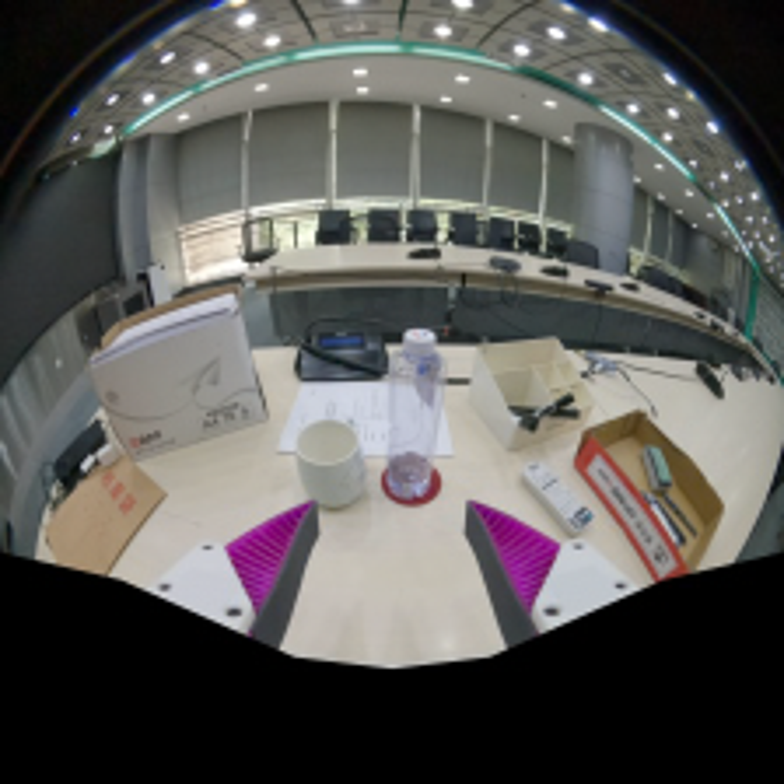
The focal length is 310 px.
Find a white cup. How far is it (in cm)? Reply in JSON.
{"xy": [341, 470], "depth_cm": 35.4}
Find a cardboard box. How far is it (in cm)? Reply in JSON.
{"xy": [607, 460], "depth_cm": 39.1}
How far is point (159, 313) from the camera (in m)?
0.525
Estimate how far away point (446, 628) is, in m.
0.262
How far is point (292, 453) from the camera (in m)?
0.486
